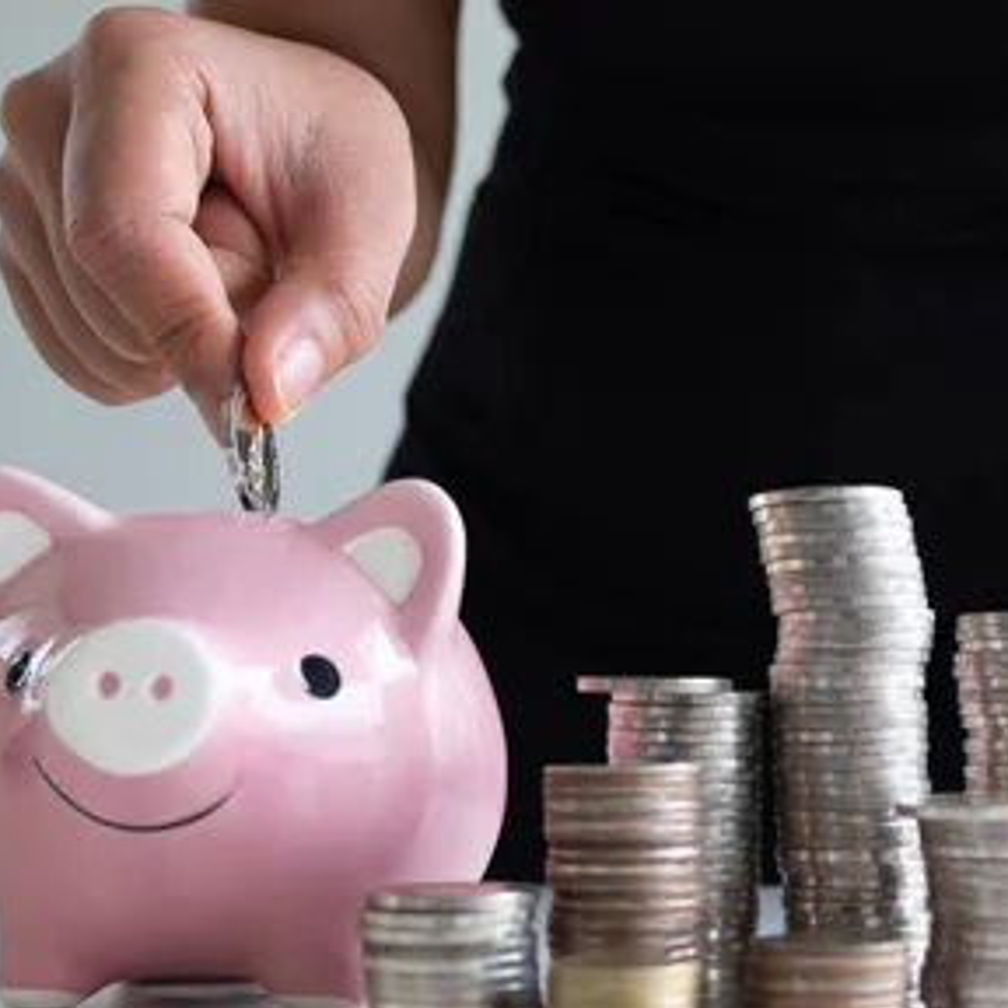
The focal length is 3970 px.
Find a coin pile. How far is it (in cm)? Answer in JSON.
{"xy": [848, 708], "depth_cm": 58.5}
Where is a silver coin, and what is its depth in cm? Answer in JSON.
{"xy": [250, 456], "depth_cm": 62.4}
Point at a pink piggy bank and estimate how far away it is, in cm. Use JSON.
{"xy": [208, 736], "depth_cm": 57.3}
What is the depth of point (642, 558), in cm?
79.6
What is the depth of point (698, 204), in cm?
80.2
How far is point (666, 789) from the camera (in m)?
0.560
